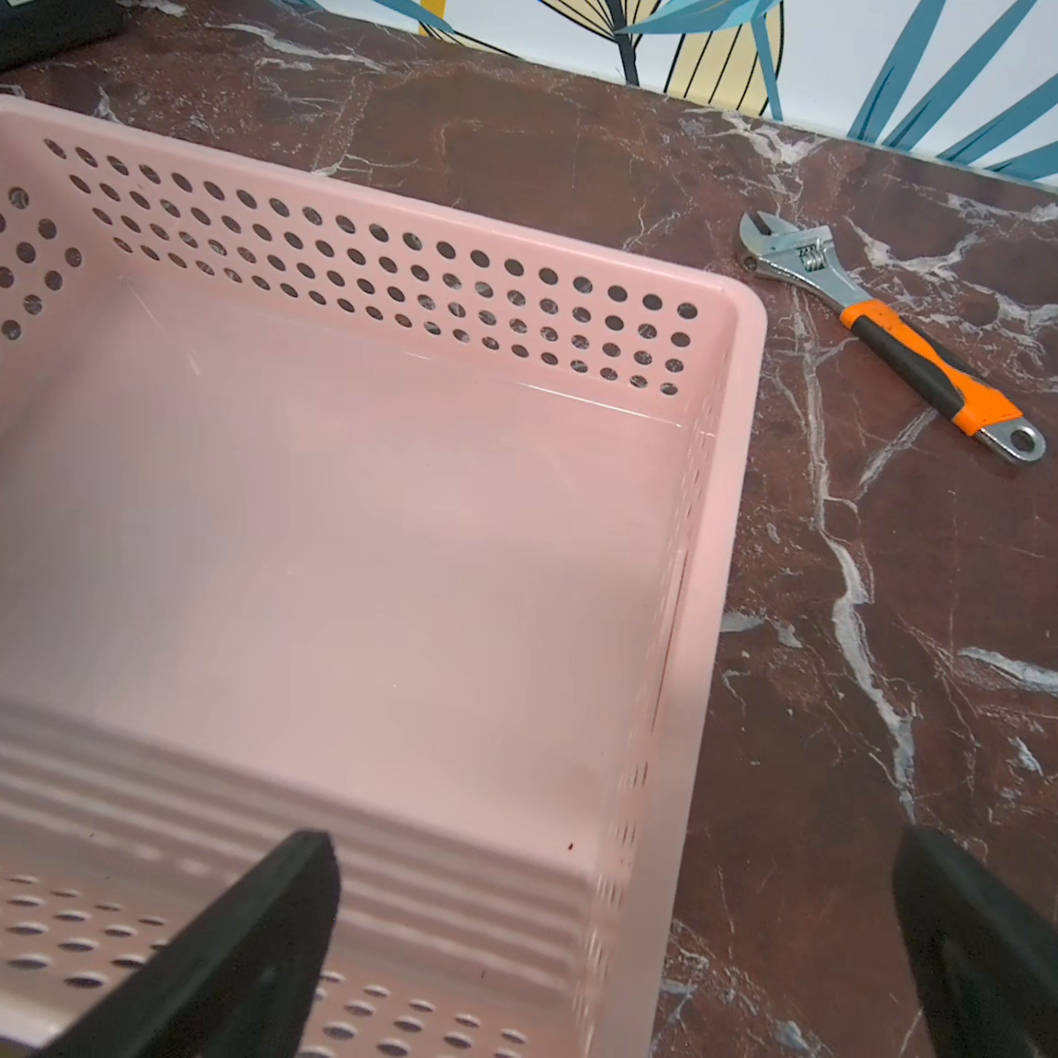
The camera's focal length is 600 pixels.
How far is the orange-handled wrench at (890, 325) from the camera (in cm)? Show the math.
Actual span: about 20.1 cm
Edge pixels: (745, 216), (1045, 442)
Span in pixels = sqrt((1045 - 745)^2 + (442 - 216)^2) = 376 px
Distance = focal length * actual span / span in pixels = 600 * 20.1 / 376 = 32.1 cm
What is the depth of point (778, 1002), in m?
0.207
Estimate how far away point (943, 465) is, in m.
0.307
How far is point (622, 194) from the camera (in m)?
0.373
